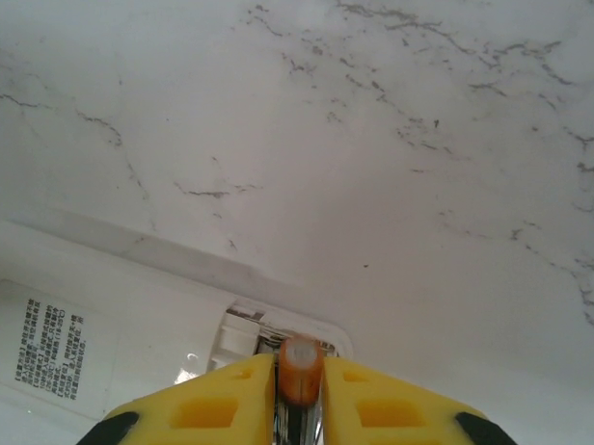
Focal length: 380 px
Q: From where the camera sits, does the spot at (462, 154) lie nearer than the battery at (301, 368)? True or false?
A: False.
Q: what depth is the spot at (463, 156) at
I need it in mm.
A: 103 millimetres.
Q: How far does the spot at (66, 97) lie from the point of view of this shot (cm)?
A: 12.3 centimetres.
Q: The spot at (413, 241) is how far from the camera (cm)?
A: 10.6 centimetres.
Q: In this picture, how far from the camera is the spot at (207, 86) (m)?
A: 0.115 metres.
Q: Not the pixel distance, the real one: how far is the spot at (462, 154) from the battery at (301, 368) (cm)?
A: 7.0 centimetres.
